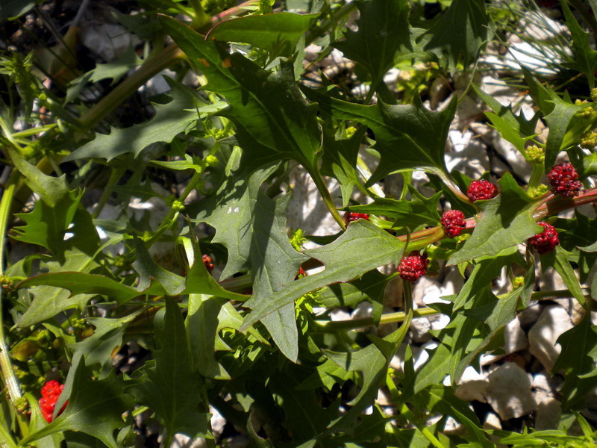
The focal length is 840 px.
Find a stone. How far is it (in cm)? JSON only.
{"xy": [548, 334], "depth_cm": 36.3}
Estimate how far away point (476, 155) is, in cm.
39.8
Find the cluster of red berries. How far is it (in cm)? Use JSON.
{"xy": [51, 399], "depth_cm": 31.6}
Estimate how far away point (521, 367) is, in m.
0.367
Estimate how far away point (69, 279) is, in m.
0.272
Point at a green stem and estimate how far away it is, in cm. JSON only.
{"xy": [415, 313], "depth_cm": 33.0}
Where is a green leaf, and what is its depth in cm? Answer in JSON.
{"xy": [274, 269], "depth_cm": 28.2}
